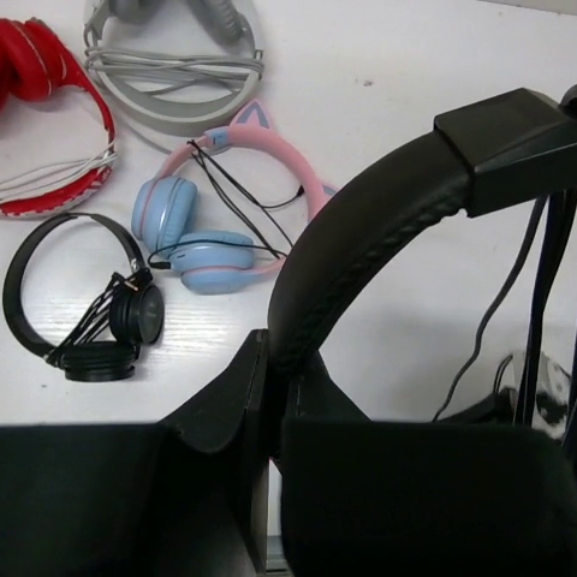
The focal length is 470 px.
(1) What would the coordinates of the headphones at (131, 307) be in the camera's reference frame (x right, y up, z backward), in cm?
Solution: -16.9, -1.4, -46.3
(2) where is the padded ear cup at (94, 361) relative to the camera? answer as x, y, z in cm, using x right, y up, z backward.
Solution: -20.0, -6.5, -44.8
